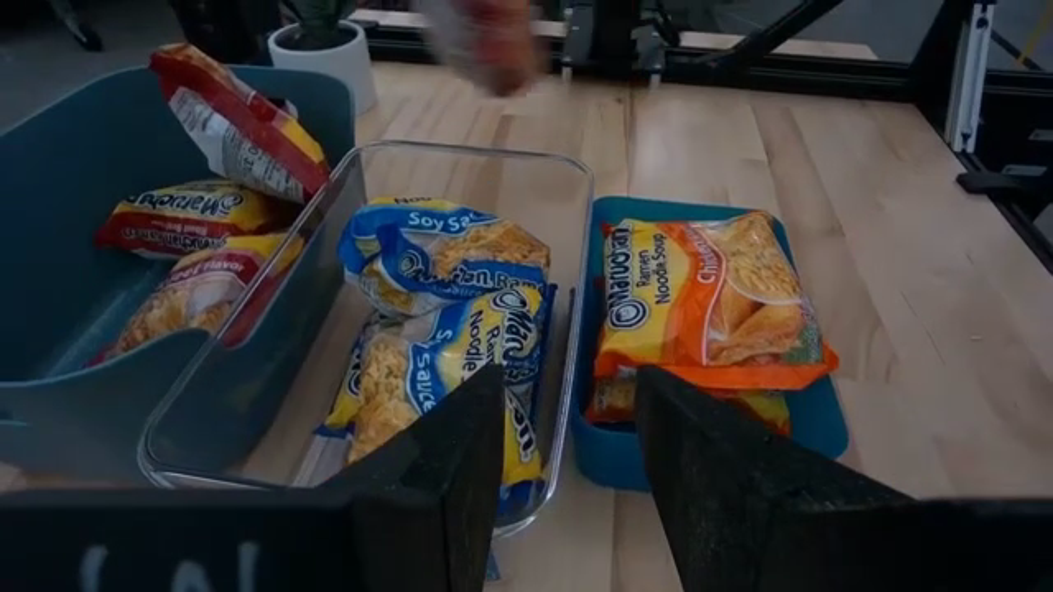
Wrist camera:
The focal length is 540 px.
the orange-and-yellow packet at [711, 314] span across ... 104 mm.
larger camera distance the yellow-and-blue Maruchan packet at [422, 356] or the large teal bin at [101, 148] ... The large teal bin.
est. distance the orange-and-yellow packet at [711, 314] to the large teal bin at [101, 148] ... 414 mm.
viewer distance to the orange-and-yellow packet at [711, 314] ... 278 mm.
